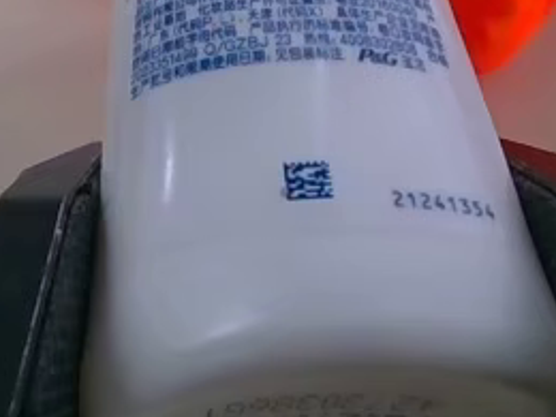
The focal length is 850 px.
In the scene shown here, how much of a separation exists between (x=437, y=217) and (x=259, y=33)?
24 mm

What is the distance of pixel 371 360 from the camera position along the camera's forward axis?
0.065 m

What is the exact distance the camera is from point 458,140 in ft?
0.252

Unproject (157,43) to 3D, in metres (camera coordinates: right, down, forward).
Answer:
(-0.012, -0.016, 0.083)

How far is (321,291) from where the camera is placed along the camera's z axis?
0.065m

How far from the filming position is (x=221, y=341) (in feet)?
0.211

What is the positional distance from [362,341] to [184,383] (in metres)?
0.014

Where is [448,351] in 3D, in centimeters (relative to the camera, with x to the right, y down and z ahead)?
(1.3, 1.0, 6.5)

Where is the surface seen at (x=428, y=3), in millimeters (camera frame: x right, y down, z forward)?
(16, -22, 91)

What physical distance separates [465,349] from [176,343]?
22 mm

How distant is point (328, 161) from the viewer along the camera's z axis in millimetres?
71

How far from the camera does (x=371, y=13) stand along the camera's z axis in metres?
0.083

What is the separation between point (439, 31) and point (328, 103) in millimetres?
21

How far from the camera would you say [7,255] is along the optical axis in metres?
0.070

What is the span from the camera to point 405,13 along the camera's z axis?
86 mm

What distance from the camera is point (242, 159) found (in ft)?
0.235

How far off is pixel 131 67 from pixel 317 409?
0.038 metres
